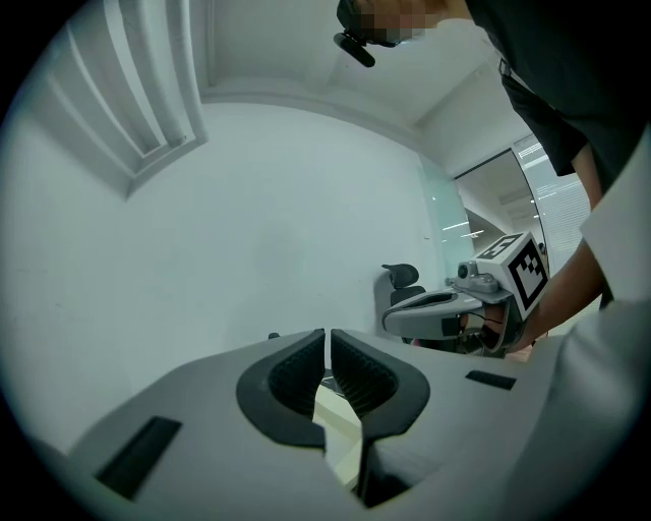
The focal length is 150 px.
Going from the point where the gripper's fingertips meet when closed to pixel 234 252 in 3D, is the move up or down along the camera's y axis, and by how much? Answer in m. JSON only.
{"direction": "up", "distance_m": 0.093}

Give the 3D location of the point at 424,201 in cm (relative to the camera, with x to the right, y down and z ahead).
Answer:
(104.8, -62.0, 141.3)

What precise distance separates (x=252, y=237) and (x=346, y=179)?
2.596 feet

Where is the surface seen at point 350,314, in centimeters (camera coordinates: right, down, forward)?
(15.7, 35.3, 95.0)

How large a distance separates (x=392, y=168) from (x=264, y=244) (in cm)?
136.2

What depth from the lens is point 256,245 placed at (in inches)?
31.77

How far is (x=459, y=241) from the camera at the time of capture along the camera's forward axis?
150.5cm

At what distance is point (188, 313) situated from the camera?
0.63 meters

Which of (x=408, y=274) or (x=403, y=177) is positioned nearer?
(x=408, y=274)

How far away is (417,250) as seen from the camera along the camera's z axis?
1.26 m

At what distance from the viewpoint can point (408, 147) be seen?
1.67 meters

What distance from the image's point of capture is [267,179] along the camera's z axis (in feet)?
2.85

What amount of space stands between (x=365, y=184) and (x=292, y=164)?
585 millimetres

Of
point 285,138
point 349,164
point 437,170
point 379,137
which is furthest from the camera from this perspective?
point 437,170

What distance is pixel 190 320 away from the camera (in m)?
0.63

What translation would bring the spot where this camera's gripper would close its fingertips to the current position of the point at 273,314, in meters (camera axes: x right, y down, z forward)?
(-0.297, 0.246, 0.679)

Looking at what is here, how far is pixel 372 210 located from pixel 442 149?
2.12 meters

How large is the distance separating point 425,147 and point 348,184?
221.2cm

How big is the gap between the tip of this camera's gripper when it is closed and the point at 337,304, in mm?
850

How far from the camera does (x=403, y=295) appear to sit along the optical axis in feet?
2.82

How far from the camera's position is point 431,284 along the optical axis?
4.197 ft

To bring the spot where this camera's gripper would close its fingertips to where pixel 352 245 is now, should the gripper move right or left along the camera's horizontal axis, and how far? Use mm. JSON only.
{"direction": "right", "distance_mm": 170}

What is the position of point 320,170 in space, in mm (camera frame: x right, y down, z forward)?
(-36, -647, 1012)

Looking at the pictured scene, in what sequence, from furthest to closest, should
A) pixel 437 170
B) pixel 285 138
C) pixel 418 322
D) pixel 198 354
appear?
pixel 437 170 > pixel 285 138 > pixel 198 354 > pixel 418 322

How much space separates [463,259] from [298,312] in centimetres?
193.7

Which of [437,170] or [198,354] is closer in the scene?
[198,354]

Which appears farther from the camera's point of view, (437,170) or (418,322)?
(437,170)
